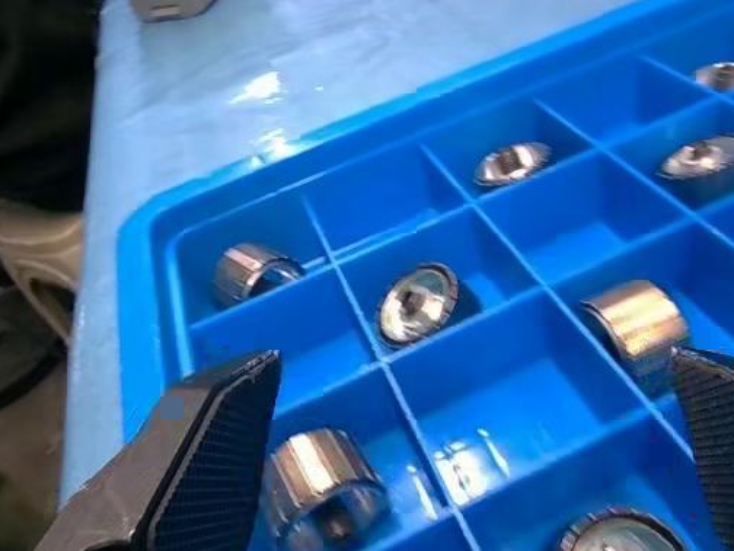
<question>the metal roller @ (324, 496) broader than 20 millimetres
Return a boolean.</question>
<answer>True</answer>
<question>Give me the range from the camera to the metal roller @ (324, 496). Reply in plain English.</question>
<answer>Looks like 151 millimetres.</answer>
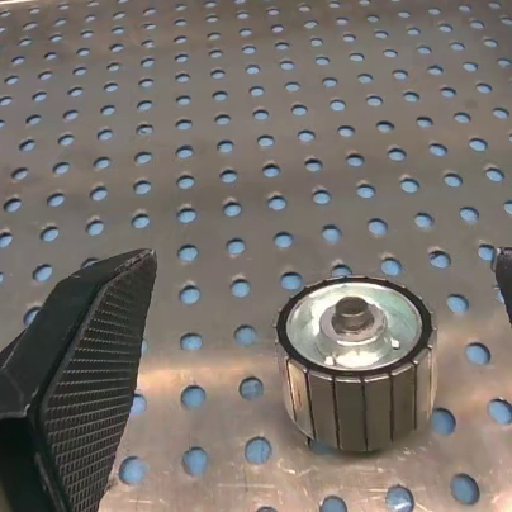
<question>Give me the range from the camera to the metal roller @ (356, 337). Reply in plain English.</question>
<answer>Looks like 133 millimetres.</answer>
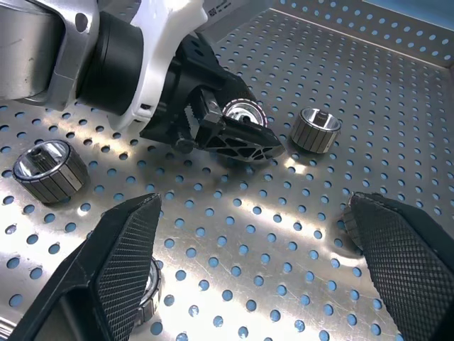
<question>Give me the range from the camera to the metal roller @ (316, 129). Reply in plain English.</question>
<answer>Looks like 226 millimetres.</answer>
